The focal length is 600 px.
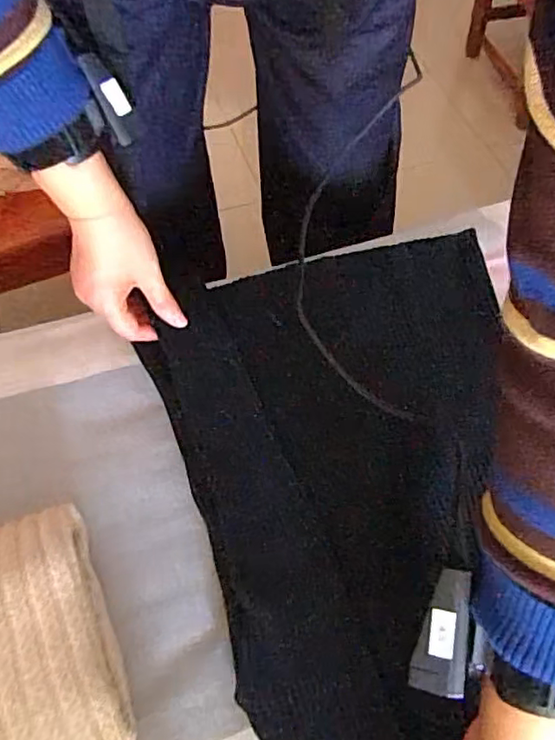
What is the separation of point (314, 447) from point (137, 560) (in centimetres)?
16.3

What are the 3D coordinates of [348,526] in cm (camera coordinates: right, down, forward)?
(5.9, 12.5, 46.3)

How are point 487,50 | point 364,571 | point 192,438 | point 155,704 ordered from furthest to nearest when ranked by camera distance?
point 487,50, point 192,438, point 364,571, point 155,704

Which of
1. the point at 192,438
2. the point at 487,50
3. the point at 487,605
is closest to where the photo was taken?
the point at 487,605

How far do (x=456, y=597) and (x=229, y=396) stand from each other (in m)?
0.27

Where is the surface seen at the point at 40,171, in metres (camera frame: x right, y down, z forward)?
(-0.167, -0.142, 0.460)

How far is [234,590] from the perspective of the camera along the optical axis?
43.1 centimetres

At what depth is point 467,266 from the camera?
0.58m

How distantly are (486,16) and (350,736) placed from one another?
163.4 cm

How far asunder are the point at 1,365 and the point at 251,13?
0.45 m

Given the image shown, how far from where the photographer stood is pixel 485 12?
147.6 cm

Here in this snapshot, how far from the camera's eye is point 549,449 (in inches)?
9.77

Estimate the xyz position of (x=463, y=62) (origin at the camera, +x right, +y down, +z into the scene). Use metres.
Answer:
(0.507, -0.812, 1.582)

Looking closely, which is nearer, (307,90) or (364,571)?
(364,571)

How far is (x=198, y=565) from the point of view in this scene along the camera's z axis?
1.439ft

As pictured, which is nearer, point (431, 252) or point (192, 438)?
point (192, 438)

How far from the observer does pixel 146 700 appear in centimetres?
39.7

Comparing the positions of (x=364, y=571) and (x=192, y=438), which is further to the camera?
(x=192, y=438)

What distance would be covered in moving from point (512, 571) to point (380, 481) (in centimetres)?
21.1

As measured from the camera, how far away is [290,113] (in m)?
0.67

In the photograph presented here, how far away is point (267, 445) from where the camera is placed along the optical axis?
1.640 feet

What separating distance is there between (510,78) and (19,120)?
1.40m

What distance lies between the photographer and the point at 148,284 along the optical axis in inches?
20.80
